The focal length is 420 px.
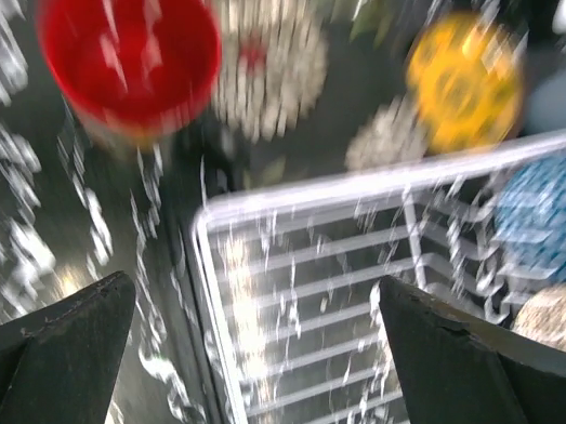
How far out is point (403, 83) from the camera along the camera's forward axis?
43.4cm

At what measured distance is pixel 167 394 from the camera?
351mm

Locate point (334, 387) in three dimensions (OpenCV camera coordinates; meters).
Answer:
(0.050, 0.169, 0.401)

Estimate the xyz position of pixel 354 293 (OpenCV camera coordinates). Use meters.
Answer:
(0.069, 0.079, 0.410)

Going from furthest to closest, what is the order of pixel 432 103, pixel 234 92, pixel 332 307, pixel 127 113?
pixel 432 103, pixel 332 307, pixel 234 92, pixel 127 113

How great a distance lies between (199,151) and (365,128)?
0.164 metres

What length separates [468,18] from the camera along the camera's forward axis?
0.463 meters

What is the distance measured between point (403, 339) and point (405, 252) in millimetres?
314

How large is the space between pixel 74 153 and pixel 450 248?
37.2cm

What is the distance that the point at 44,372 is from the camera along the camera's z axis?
8.1 cm

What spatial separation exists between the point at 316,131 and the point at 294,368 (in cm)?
22.3

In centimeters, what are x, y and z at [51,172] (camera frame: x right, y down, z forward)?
(-18.5, -3.2, 32.9)

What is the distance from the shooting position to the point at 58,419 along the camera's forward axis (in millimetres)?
87

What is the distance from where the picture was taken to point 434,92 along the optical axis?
44.3 centimetres

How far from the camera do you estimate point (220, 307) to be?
14.51 inches

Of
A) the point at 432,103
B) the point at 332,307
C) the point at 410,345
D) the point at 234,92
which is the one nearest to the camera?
the point at 410,345

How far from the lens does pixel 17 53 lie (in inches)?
12.78

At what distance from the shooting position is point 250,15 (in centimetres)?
38.2

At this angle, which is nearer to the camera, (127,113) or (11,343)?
(11,343)

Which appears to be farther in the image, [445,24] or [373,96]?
[445,24]

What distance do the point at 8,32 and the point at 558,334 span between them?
0.562 meters

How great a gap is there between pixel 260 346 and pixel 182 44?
260 mm

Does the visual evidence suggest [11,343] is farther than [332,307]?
No
